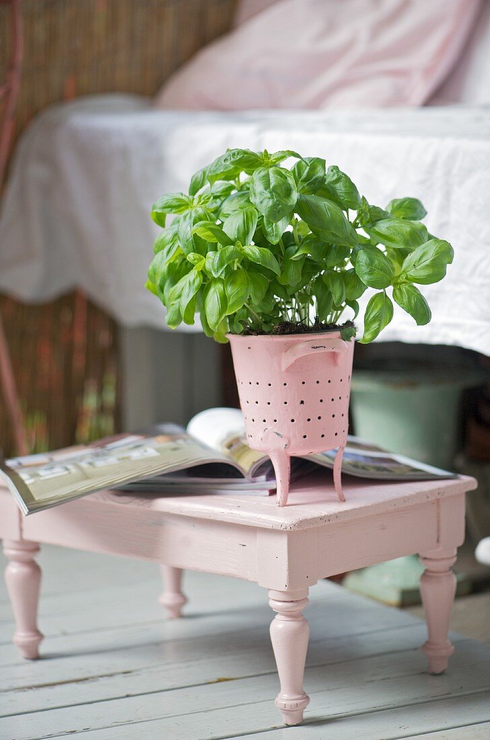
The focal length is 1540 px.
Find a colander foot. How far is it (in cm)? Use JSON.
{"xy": [338, 474], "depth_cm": 156.7}
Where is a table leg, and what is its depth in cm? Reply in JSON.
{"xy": [289, 650], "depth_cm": 152.1}
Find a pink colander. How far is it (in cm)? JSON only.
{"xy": [295, 397], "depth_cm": 153.0}
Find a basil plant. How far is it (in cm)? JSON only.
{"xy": [289, 249], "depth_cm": 149.4}
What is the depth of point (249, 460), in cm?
162.9
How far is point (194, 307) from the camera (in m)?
1.504
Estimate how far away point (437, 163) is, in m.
1.692
